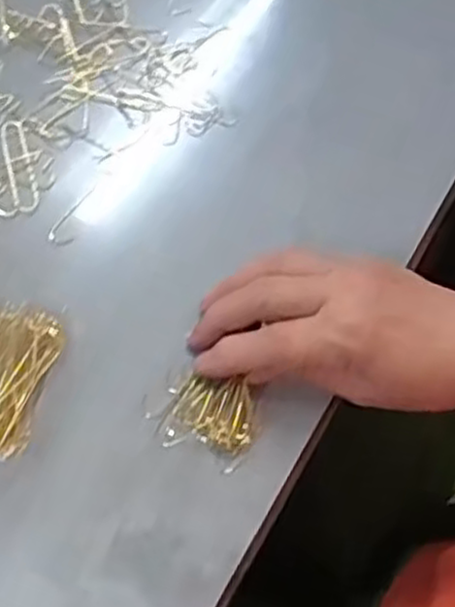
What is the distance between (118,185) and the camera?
434 millimetres

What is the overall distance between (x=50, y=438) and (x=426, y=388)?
0.180 meters

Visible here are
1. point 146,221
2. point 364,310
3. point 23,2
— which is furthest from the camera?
point 23,2

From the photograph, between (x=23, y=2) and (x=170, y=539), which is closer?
(x=170, y=539)

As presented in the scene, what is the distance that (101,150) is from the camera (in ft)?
1.440

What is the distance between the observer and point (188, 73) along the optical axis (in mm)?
453

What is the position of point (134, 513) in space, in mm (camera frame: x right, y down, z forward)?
(-43, 96, 361)

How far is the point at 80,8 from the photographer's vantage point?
0.480 metres

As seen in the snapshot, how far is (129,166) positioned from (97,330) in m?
0.104

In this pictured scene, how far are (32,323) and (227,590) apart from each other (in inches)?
6.11

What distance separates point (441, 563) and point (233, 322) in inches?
7.31

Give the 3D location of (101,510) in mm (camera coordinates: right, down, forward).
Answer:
(-58, 95, 362)

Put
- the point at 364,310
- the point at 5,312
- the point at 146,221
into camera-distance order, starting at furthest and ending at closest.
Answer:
the point at 146,221 > the point at 5,312 > the point at 364,310

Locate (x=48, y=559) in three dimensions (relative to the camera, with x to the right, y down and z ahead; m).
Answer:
(-0.080, 0.114, 0.353)

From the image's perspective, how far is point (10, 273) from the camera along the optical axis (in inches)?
15.93

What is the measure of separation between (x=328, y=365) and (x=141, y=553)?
119 mm

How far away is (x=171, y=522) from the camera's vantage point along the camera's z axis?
359 millimetres

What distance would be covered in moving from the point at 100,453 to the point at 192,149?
183mm

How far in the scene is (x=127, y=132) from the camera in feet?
1.468

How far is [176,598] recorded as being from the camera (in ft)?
1.133

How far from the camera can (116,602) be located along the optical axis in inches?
13.59

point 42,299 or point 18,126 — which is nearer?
point 42,299

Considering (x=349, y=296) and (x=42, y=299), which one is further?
(x=42, y=299)
